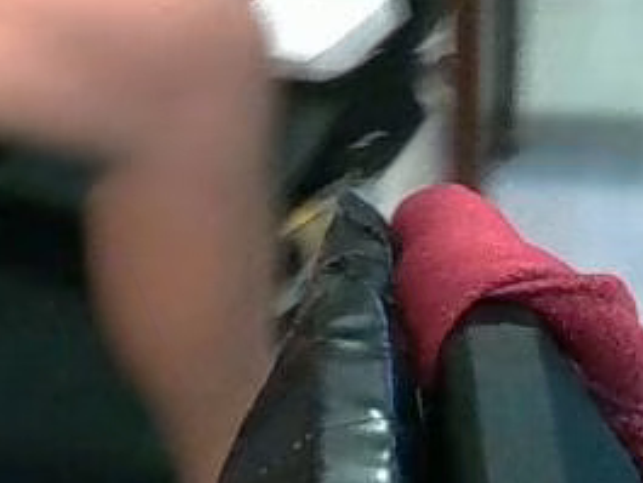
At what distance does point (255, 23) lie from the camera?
53.7cm

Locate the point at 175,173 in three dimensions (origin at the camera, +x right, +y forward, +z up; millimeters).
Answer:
(-79, 534, 37)

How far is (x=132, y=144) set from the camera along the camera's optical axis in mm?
519

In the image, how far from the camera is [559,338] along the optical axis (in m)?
0.076

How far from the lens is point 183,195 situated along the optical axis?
21.35 inches

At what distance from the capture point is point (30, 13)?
473mm

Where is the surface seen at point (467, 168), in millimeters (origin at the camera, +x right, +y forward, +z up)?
(134, 922, 69)

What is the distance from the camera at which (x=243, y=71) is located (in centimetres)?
53.0

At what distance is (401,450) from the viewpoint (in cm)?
6.8

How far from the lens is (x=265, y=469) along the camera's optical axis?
0.225 ft

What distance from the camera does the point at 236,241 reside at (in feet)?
1.878

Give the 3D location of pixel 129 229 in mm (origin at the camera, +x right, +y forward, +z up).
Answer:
(-107, 555, 8)
